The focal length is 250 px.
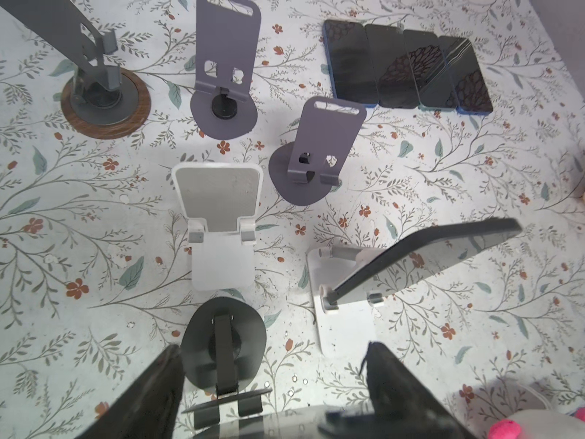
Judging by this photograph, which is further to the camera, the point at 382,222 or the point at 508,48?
the point at 508,48

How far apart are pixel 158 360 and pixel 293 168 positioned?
0.214 m

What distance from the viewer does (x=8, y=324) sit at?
20.7cm

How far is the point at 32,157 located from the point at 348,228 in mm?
364

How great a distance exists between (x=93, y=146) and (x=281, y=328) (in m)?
0.285

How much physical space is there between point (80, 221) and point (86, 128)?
0.327ft

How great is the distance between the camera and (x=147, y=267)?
0.814ft

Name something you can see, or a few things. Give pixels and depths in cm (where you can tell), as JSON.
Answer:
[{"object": "phone", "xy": [425, 258], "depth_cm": 15.2}, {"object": "mat", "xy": [479, 171], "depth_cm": 40.2}, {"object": "white stand", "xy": [342, 319]}, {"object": "stands", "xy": [321, 145], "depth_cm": 24.7}]

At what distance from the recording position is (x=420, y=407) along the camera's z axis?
66mm

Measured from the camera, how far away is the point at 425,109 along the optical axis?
40.2cm

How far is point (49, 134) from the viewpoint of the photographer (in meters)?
0.256

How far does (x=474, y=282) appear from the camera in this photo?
1.129ft

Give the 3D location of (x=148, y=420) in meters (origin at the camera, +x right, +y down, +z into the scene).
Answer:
(-0.039, 0.050, 0.064)

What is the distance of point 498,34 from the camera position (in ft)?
1.682

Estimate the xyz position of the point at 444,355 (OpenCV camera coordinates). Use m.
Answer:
(0.180, 0.151, 0.305)

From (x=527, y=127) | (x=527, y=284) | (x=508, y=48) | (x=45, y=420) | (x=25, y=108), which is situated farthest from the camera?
(x=508, y=48)

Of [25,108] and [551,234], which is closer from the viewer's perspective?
[25,108]

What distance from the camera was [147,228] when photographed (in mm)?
258
